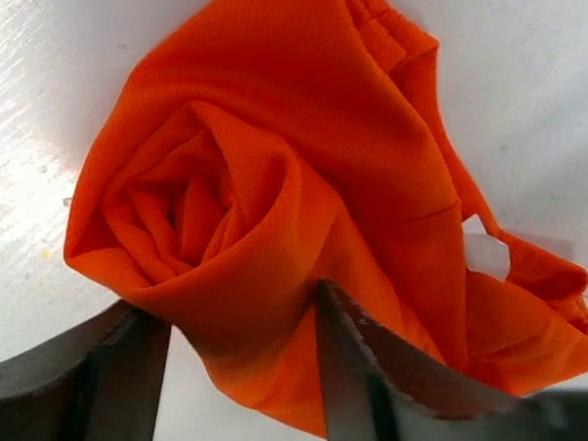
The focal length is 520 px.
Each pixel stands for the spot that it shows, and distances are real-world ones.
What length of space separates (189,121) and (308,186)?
0.036 meters

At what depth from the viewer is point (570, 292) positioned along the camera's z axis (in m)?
0.228

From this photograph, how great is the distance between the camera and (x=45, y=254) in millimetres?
162

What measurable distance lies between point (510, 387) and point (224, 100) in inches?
7.27

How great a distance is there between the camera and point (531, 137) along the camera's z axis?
191mm

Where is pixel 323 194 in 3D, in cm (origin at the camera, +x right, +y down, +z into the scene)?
(0.8, -0.7, 14.9)

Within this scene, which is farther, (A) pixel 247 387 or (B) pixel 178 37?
(A) pixel 247 387

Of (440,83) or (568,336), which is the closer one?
(440,83)

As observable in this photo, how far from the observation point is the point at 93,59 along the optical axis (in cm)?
13.2

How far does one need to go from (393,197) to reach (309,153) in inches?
1.19

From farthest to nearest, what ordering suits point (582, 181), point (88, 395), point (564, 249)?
point (564, 249), point (582, 181), point (88, 395)

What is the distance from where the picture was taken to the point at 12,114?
134 mm

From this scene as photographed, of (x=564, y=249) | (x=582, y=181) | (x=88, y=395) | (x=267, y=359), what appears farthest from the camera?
(x=564, y=249)

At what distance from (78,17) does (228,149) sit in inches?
1.94

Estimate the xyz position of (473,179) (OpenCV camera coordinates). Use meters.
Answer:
(0.063, -0.014, 0.187)

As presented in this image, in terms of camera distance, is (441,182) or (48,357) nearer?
(48,357)

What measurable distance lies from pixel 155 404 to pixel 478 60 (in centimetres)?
13.9

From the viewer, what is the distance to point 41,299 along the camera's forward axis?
17.2cm

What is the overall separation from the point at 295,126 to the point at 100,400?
0.088m

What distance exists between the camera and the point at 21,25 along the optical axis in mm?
123

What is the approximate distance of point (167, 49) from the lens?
12.9 centimetres

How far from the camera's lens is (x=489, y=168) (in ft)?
0.637

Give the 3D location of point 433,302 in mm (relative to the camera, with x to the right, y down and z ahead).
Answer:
(51, 30, 192)
